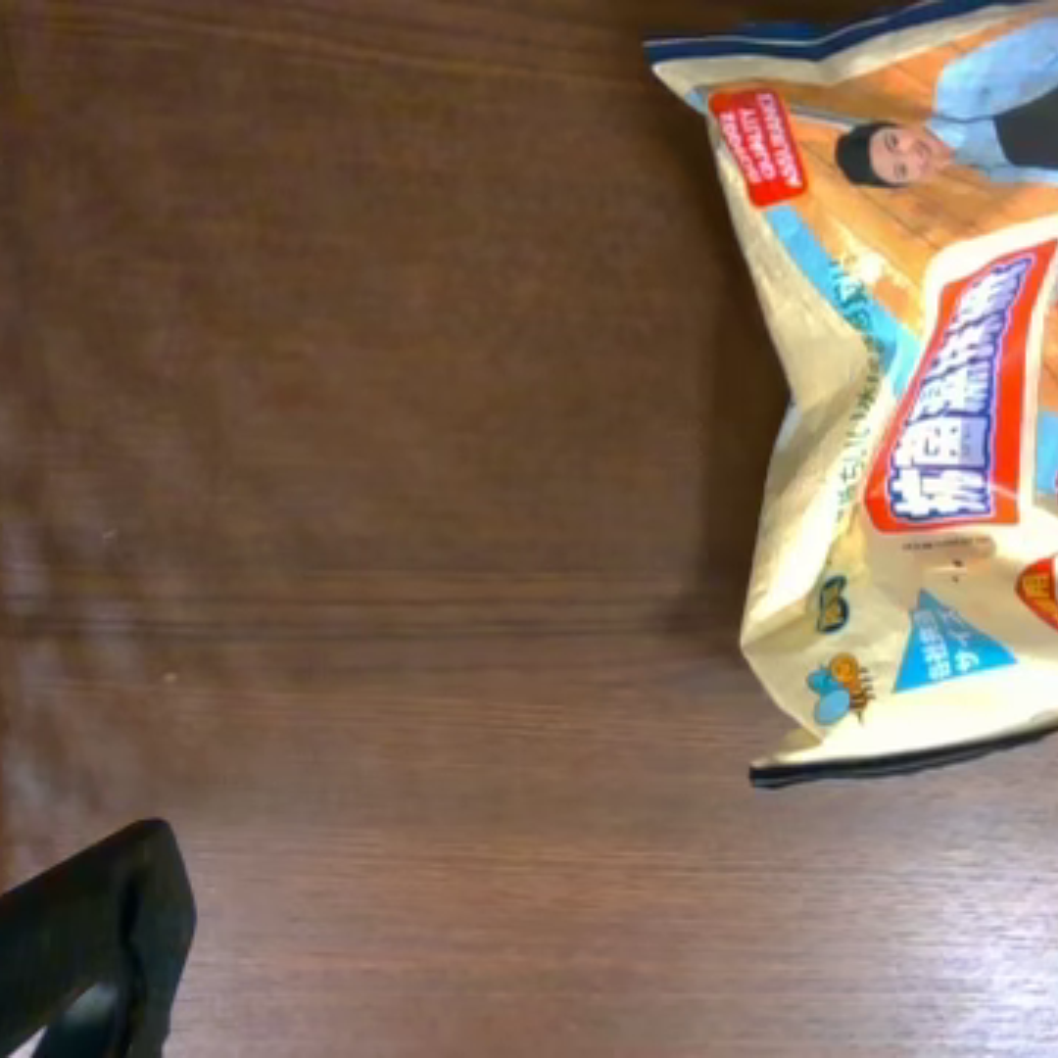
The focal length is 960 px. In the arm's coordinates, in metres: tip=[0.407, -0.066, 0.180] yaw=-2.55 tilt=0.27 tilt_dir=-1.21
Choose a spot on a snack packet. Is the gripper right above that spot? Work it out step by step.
Snack packet: pixel (933, 133)
Where the gripper would land: (622, 522)
Gap right in the image ≈ 0.073 m
Gap up in the image ≈ 0.102 m
Image right, in the arm's axes = (cos(yaw), sin(yaw)) = (cos(-2.55), sin(-2.55)) = (-0.830, -0.558)
Image up, in the arm's axes = (-sin(yaw), cos(yaw)) = (0.558, -0.830)
Move = gap right × image right + gap up × image up = 0.073 × (-0.830, -0.558) + 0.102 × (0.558, -0.830) = (-0.004, -0.125) m
Target = tip + move = (0.407, -0.066) + (-0.004, -0.125) = (0.403, -0.191) m
Length of the move = √((-0.004)² + (-0.125)²) = 0.125 m
Lined up (within 0.02 m)? 0.125 ≥ 0.02, so no
